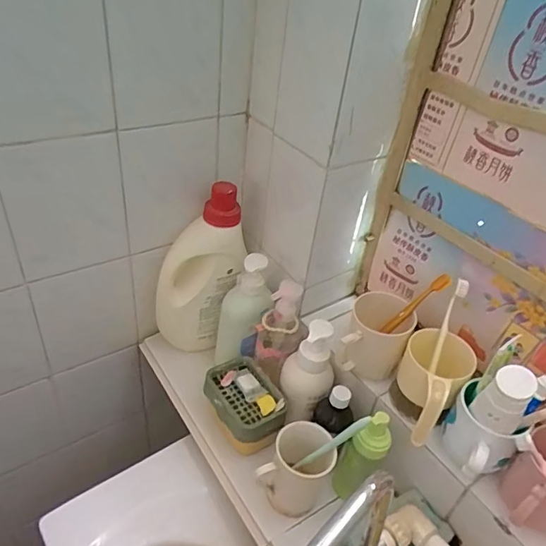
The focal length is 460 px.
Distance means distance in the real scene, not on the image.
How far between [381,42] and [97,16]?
32.9cm

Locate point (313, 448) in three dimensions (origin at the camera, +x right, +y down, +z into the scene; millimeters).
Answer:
(53, 230, 609)

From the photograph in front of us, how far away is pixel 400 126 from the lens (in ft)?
2.032

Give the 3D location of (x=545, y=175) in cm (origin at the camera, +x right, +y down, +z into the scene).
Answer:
(29.4, -10.5, 50.2)

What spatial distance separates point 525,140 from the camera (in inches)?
20.04

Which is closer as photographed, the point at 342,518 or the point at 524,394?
the point at 342,518

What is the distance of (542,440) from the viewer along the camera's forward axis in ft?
1.695

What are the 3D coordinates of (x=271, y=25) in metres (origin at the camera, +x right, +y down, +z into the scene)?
(-0.002, -0.302, 0.568)

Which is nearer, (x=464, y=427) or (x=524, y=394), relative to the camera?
(x=524, y=394)

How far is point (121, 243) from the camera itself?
71.4 centimetres

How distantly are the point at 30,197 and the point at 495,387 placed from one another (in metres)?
0.590

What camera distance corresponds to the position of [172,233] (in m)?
0.754

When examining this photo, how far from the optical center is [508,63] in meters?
0.497

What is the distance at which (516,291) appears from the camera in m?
0.569

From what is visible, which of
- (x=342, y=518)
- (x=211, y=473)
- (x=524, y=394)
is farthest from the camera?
(x=211, y=473)

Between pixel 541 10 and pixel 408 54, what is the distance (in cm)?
14.5

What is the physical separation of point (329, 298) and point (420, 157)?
0.266m

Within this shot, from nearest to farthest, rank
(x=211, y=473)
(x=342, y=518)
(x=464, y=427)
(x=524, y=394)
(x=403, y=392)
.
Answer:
(x=342, y=518) < (x=524, y=394) < (x=464, y=427) < (x=403, y=392) < (x=211, y=473)

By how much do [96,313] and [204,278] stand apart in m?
0.178

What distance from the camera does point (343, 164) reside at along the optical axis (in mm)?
602

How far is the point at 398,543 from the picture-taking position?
0.535m

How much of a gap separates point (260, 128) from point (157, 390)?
1.856 feet

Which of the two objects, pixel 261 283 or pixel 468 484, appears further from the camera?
pixel 261 283
